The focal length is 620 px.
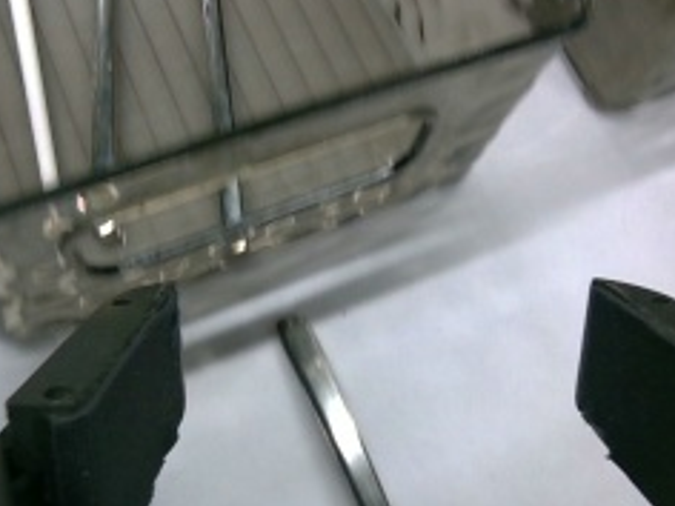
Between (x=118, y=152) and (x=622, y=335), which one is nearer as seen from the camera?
(x=622, y=335)

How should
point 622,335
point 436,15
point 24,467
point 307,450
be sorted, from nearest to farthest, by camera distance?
point 24,467 < point 622,335 < point 307,450 < point 436,15

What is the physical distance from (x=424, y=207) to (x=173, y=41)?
0.097 meters

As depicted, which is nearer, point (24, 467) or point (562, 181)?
point (24, 467)

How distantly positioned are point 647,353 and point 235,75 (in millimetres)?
156

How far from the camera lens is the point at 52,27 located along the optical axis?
19.9cm

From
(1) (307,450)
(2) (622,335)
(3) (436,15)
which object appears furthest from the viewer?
(3) (436,15)

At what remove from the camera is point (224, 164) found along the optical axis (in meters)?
0.117

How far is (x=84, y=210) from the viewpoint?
111mm

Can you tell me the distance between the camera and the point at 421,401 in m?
0.175

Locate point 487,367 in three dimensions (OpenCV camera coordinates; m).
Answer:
(0.044, 0.034, 0.181)

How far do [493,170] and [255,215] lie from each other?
8.7 centimetres

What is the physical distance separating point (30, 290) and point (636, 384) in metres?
0.119

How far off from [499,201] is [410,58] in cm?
5.7

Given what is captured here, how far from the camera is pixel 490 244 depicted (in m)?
0.194

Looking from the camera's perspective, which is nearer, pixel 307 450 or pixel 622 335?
pixel 622 335

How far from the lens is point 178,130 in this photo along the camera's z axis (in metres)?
0.192

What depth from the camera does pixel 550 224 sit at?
0.199 meters

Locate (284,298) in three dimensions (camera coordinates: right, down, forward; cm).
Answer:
(-1.5, 1.3, 18.0)

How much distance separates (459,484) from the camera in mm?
168

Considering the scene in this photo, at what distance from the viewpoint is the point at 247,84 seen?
200 millimetres

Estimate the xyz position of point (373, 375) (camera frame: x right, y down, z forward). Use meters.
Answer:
(0.010, 0.035, 0.176)

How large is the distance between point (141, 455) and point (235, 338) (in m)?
0.094
